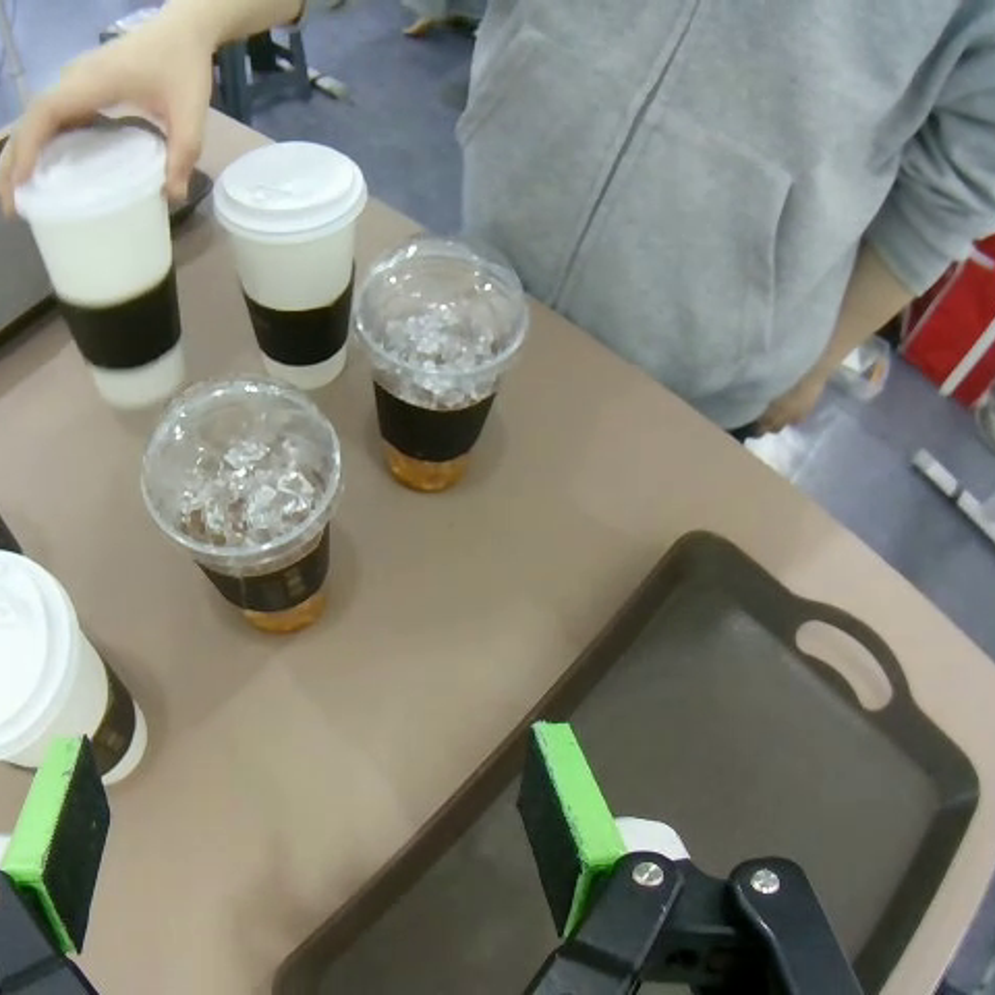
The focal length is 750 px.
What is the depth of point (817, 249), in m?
0.43
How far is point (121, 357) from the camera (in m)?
0.45
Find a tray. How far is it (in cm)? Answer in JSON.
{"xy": [716, 730], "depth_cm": 41.9}
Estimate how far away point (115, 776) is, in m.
0.39
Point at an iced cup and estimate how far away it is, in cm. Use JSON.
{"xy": [241, 461], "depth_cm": 30.5}
